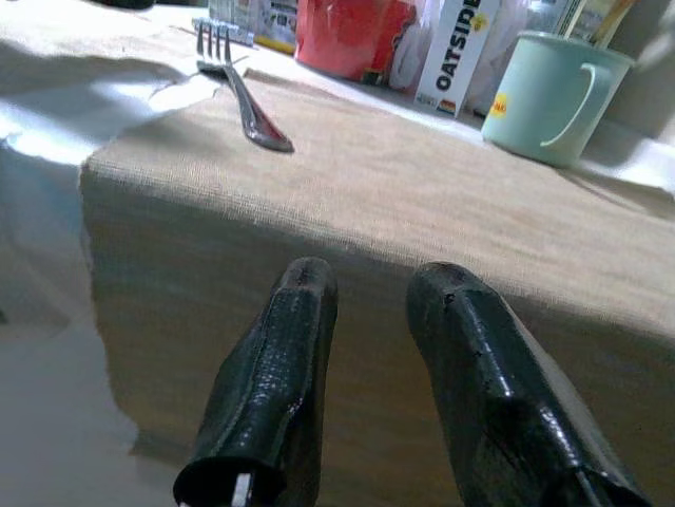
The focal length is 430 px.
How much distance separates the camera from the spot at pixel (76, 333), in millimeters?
I'd estimate 169 millimeters.
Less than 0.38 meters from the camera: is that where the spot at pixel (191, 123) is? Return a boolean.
true
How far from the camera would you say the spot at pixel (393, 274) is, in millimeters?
It's roughly 134 millimeters from the lens.
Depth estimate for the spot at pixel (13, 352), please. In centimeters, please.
Estimated at 18.8 centimeters.
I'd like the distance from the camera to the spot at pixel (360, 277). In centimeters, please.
Somewhere near 13.5 centimeters.
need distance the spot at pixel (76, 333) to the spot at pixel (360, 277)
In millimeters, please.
About 120 millimeters.
